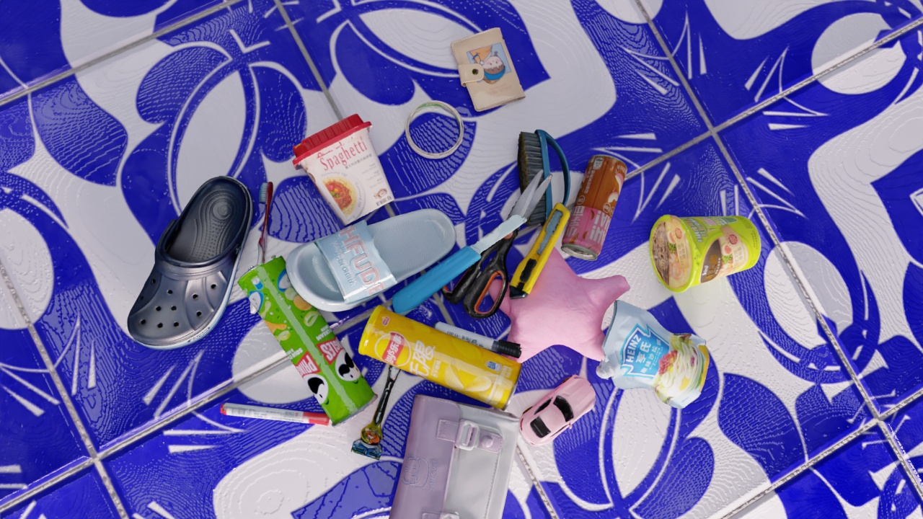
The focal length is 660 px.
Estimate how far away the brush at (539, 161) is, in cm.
95.7
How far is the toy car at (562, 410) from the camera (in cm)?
92.8
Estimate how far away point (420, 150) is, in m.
0.964
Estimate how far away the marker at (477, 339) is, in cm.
91.5
